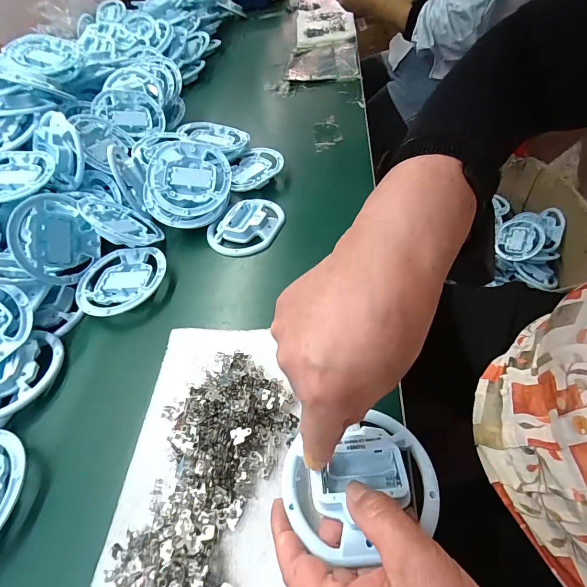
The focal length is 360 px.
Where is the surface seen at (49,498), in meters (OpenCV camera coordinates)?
(-0.204, 0.169, 0.317)

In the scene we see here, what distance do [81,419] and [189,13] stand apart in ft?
3.384

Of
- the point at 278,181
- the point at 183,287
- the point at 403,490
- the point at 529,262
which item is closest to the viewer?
the point at 403,490

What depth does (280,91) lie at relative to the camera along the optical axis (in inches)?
28.87

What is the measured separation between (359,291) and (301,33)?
95.9 cm

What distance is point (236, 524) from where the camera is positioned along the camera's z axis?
0.267 metres

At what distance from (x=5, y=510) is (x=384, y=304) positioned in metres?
0.334

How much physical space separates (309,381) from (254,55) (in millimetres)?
1127

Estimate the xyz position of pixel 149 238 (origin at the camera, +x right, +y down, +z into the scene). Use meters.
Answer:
(-0.190, -0.076, 0.471)

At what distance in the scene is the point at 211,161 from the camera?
19.18 inches

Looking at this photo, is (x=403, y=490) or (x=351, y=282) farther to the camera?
(x=403, y=490)

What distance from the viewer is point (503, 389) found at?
393 mm

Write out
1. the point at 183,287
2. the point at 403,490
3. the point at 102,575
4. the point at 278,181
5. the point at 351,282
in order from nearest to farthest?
the point at 351,282
the point at 403,490
the point at 102,575
the point at 183,287
the point at 278,181

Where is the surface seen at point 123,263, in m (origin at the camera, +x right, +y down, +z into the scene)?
(-0.218, -0.042, 0.460)

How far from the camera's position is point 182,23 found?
86.4 cm

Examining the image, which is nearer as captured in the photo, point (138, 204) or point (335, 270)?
point (335, 270)

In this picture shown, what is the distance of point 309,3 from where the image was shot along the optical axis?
3.403ft

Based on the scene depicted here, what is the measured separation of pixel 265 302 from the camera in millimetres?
393

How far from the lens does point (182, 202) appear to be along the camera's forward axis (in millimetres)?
469

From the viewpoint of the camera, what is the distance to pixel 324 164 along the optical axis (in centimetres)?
54.3

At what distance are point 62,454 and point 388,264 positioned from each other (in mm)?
341

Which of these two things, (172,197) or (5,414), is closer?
(5,414)

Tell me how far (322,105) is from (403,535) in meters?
0.657
